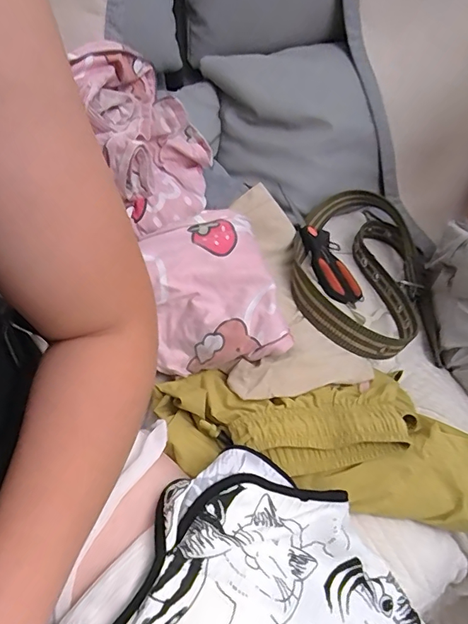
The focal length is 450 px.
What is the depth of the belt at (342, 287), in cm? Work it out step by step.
Endpoints: (362, 190), (362, 358)
Actual size ≈ 23.6 cm
Size in the image = 358 − 190 = 168 px
Distance from the camera = focal length × actual size ÷ size in the image = 450 × 23.6 ÷ 168 = 63.2 cm
